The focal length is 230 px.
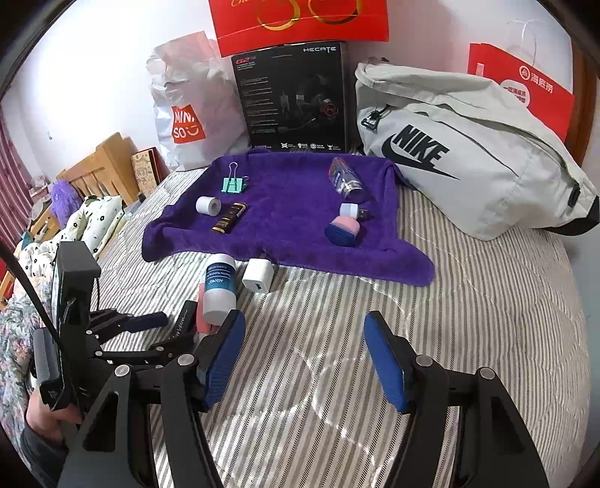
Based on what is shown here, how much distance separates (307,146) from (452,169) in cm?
28.9

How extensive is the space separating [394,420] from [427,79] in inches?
16.08

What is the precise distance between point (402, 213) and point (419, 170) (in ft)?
0.227

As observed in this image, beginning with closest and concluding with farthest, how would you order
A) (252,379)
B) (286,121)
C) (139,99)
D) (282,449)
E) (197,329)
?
(282,449) < (252,379) < (197,329) < (286,121) < (139,99)

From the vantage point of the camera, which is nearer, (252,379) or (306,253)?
(252,379)

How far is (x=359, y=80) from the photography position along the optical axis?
0.922 ft

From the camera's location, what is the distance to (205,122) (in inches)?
14.25

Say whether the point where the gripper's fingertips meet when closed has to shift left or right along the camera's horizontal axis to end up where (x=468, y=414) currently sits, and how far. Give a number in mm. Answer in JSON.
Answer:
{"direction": "right", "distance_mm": 53}

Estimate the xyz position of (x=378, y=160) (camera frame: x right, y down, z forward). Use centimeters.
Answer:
(11.7, -15.1, 33.3)

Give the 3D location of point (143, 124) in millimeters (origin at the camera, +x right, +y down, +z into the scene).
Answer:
(-581, -473, 580)

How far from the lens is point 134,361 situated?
144 millimetres

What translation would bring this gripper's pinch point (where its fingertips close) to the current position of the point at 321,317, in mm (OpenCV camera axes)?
(15, 25, 95)

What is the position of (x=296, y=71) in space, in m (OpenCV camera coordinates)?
(-0.014, -0.319, 0.308)

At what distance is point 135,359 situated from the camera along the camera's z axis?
145 millimetres

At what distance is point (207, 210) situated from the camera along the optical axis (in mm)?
326

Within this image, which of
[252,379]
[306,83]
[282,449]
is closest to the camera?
[282,449]

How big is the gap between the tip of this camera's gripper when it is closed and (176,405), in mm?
90

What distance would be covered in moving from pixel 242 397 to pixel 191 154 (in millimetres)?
470

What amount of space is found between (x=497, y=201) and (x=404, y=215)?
5.37 inches

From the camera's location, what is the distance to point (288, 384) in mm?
184

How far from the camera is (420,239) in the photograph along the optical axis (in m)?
0.271

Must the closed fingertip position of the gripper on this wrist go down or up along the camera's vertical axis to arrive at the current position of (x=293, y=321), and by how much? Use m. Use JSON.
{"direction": "down", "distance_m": 0.029}

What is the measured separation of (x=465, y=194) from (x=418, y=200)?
0.092 m

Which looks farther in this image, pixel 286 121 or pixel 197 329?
pixel 286 121

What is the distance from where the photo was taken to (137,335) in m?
0.226

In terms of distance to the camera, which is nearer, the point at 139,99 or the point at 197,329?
the point at 197,329

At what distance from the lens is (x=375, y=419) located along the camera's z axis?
154mm
